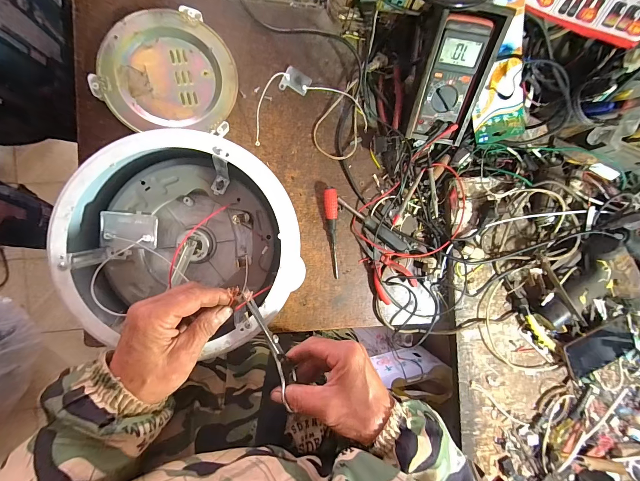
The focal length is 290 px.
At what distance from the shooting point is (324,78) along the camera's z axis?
0.543 metres

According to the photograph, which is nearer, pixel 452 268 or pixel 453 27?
pixel 453 27

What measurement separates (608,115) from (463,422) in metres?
0.612

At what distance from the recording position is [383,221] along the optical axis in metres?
0.558

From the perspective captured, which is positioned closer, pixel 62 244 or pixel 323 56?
pixel 62 244

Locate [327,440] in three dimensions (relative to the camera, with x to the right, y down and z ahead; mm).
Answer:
(9, 230, 339)

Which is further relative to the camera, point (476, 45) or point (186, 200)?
point (476, 45)

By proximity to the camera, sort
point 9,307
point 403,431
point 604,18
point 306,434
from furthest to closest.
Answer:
point 9,307 > point 604,18 > point 306,434 > point 403,431

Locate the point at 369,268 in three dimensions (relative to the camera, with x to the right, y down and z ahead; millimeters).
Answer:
(94, 53, 561)

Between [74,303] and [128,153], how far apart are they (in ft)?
0.527

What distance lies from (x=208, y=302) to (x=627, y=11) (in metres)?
0.713

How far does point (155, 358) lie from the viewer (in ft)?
0.824

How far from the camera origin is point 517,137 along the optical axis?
56.9cm

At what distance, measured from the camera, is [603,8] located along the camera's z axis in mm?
450

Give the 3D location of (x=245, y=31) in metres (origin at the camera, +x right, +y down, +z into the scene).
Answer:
(-0.128, -0.362, 0.510)

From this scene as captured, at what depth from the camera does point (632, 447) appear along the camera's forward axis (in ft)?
2.010

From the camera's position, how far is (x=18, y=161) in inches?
40.94

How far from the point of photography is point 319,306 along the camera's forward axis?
548 millimetres

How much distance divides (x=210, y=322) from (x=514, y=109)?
0.608m

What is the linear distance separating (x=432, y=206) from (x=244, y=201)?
36.0cm

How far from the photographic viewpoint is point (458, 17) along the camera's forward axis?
1.452ft

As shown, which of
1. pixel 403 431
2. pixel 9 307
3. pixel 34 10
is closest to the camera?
pixel 403 431

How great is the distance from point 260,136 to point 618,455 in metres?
0.963
